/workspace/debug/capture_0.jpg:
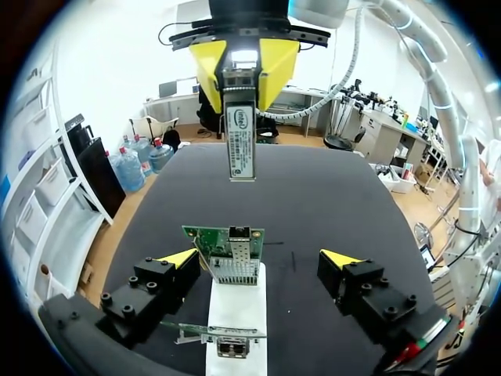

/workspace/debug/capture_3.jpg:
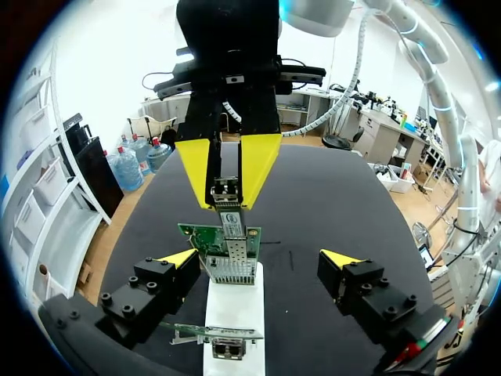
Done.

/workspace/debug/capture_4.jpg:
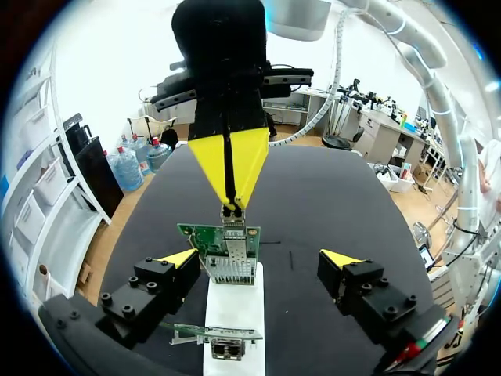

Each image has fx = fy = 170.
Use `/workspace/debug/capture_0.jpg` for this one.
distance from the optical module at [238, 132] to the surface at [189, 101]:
319.0cm
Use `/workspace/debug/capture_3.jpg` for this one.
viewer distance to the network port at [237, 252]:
13.0cm
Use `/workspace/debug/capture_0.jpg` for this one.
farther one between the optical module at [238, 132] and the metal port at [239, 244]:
the metal port
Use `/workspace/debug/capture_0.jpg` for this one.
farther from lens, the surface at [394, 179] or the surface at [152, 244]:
the surface at [394, 179]
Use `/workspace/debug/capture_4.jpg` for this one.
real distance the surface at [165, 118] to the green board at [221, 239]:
337.0cm
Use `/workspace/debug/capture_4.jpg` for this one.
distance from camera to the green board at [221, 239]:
12.8cm
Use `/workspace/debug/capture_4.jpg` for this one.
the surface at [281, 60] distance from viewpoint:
200.9cm
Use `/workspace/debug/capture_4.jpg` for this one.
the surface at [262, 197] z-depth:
36.0cm
